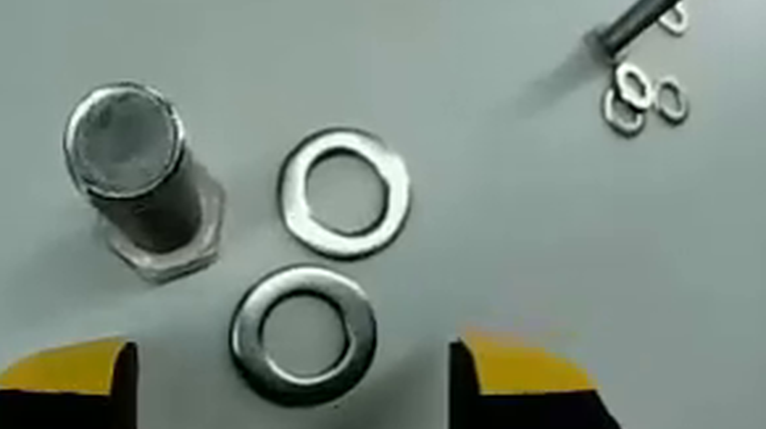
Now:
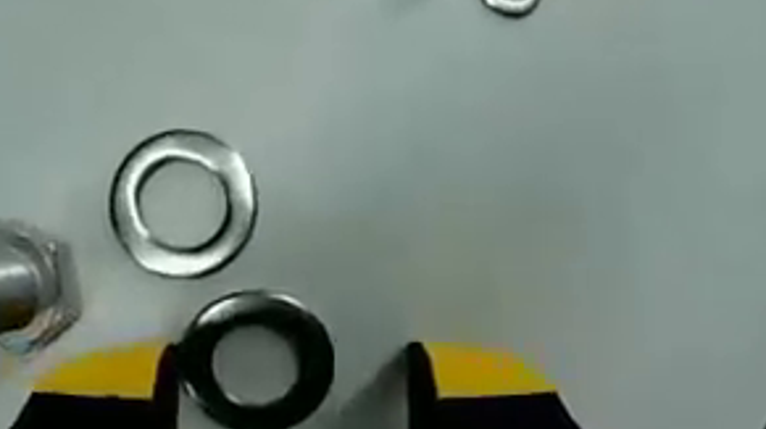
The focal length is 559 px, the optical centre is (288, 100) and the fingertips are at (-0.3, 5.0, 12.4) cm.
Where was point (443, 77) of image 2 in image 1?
[564, 165]
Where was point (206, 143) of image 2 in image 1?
[382, 150]
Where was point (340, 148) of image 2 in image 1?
[480, 193]
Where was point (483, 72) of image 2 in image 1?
[590, 174]
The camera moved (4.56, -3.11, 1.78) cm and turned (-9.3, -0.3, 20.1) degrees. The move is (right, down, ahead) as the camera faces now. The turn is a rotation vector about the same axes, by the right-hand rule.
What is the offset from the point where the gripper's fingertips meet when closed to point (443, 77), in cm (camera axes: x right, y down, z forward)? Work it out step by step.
In image 1: (564, 165)
Lens distortion: too large to triangulate
Depth ≈ 14.2 cm
Right of the camera ≈ 4.1 cm
Down from the camera ≈ -0.6 cm
Offset = (right, down, depth) - fingertips = (4.1, -0.6, 14.2) - (-0.3, 5.0, 12.4) = (4.4, -5.6, 1.8) cm
Between the fingers? no
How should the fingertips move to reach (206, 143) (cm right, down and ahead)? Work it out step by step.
In image 1: (382, 150)
Lens distortion: small
With the camera's turn undone = (382, 150) rotated by (9.3, 0.3, -20.1) degrees = (381, 25)
Parallax in x = 381 - 206 = 175 px
Pixels from centre = 381 - 288 = 93 px
Depth = (focal length · move right - pixels from centre · move ahead) / parallax = (559 · 4.56 - 93 · 1.78) / 175 = (2549.04 - 165.54) / 175 = 2383.5 / 175 = 13.6 cm
Right of the camera = (x - centre x) · depth / focal length = (206 - 288) · 13.6 / 559 = -2.0 cm
Down from the camera = (y - centre y) · depth / focal length = (143 - 100) · 13.6 / 559 = 1.0 cm
Offset = (right, down, depth) - fingertips = (-2.0, 1.0, 13.6) - (-0.3, 5.0, 12.4) = (-1.7, -4.0, 1.2) cm
Between the fingers? no
